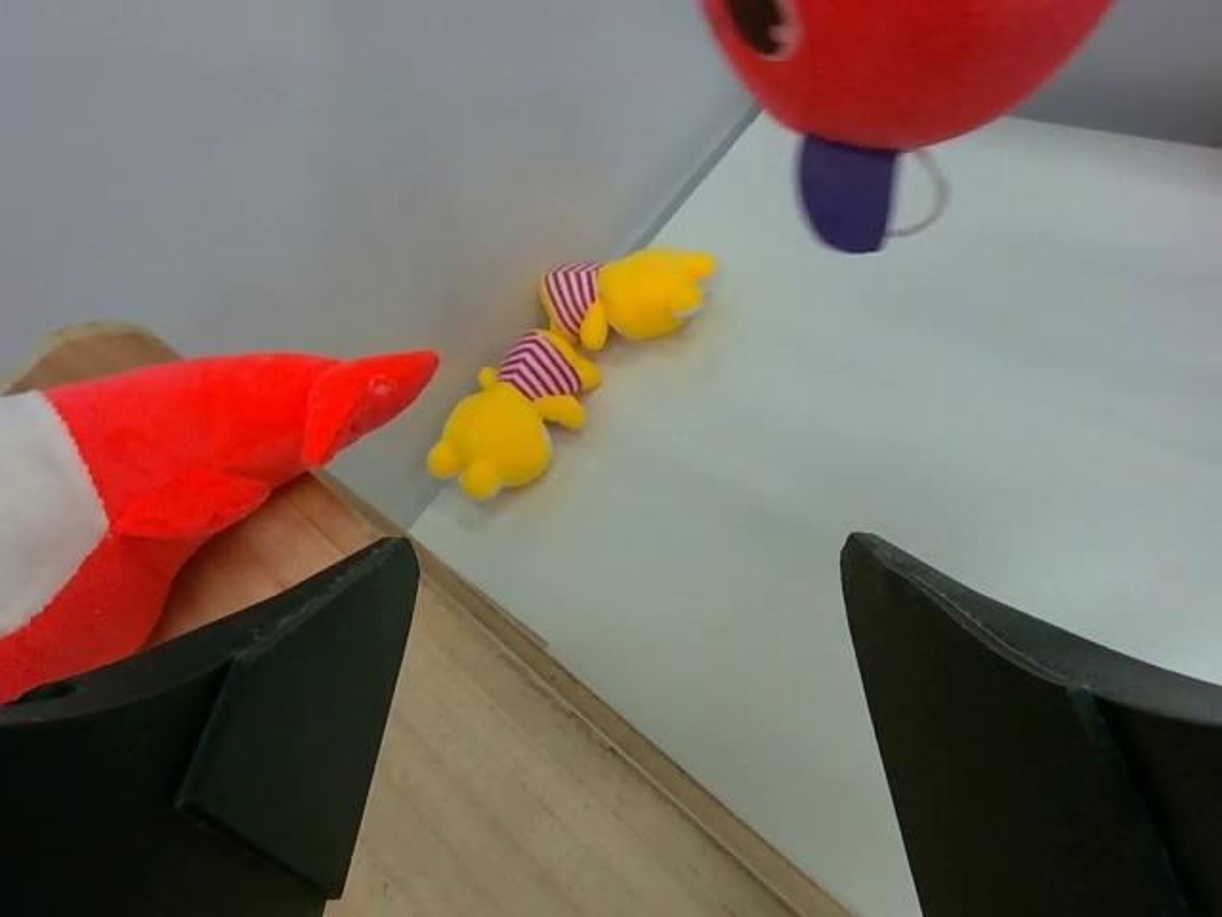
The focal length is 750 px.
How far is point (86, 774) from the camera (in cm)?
6.2
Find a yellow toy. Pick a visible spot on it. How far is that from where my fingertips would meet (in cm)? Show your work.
Where the fingertips would meet: at (625, 556), depth: about 14.9 cm
Yellow toy: at (642, 295), depth: about 78.5 cm
Forward = object depth - fingertip depth = 78.5 - 14.9 = 63.6 cm
Right of the fingertips: about 2.2 cm
Down from the fingertips: about -19.2 cm
Straight-line distance = sqrt(forward^2 + right^2 + down^2) = sqrt(63.6^2 + 2.2^2 + (-19.2)^2) = 66.5 cm
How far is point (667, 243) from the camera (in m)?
0.915
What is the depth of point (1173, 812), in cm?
5.9
